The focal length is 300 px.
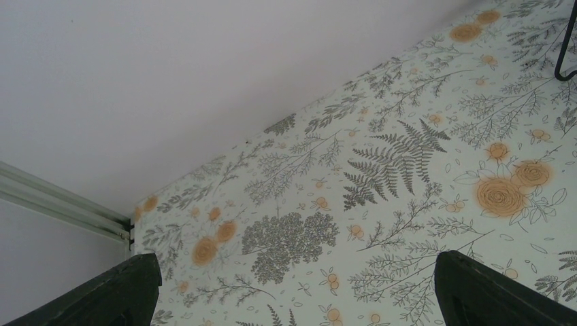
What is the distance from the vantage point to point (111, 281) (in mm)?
73

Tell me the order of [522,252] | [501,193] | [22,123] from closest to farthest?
[522,252] < [501,193] < [22,123]

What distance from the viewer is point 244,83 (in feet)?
1.365

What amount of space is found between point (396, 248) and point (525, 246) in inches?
4.57

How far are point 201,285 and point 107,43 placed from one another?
31.2 centimetres

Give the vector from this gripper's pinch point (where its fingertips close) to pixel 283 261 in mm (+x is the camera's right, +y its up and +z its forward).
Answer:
(-9, -87, 263)

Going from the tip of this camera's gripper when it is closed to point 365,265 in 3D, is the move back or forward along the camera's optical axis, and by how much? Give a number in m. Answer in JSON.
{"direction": "forward", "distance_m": 0.225}

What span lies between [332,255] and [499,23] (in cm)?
40.6

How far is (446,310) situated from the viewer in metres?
0.087

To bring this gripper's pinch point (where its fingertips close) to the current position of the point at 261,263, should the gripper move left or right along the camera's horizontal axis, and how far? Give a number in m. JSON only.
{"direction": "left", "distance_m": 0.037}

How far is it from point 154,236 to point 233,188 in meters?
0.149

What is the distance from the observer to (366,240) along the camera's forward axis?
33.3cm

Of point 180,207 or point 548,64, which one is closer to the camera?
point 548,64

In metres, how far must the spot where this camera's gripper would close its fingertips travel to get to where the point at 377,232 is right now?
0.261

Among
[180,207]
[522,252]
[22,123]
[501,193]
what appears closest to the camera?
[522,252]

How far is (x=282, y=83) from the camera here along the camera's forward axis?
437 millimetres

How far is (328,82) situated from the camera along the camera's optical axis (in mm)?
463

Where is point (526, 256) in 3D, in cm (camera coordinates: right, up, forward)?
(22.0, -8.7, 27.0)

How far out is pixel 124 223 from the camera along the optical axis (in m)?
0.524

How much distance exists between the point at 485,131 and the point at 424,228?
0.464 feet

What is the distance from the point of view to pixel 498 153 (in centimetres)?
32.7

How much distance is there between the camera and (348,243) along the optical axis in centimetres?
34.0

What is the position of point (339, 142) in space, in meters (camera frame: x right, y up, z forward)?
(0.071, 0.028, 0.419)

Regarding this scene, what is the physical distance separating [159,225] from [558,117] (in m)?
0.548

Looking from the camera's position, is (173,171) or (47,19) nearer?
(47,19)

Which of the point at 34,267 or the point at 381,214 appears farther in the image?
the point at 34,267

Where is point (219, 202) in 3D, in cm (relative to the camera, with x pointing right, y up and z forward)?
(-10.6, -6.0, 44.6)
